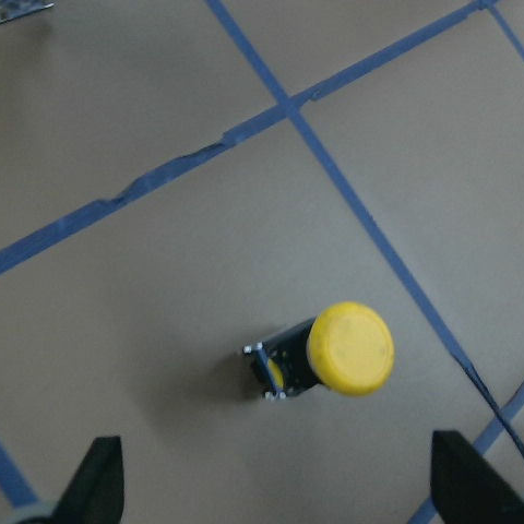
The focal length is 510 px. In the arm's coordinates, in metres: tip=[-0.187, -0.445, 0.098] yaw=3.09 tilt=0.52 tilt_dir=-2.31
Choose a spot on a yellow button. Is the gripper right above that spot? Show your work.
Yellow button: at (350, 344)
Where the gripper would land: (193, 433)
Error right in the image ≈ 0.044 m
Error up in the image ≈ 0.035 m
Image right, in the arm's axes = (cos(yaw), sin(yaw)) = (cos(3.09), sin(3.09)) = (-0.999, 0.052)
Image up, in the arm's axes = (-sin(yaw), cos(yaw)) = (-0.052, -0.999)
Move = error right × image right + error up × image up = 0.044 × (-0.999, 0.052) + 0.035 × (-0.052, -0.999) = (-0.046, -0.033) m
Goal = tip + move = (-0.187, -0.445) + (-0.046, -0.033) = (-0.233, -0.478) m
Distance to move = √((-0.046)² + (-0.033)²) = 0.057 m
Lined up (within 0.02 m)? 0.057 ≥ 0.02, so no
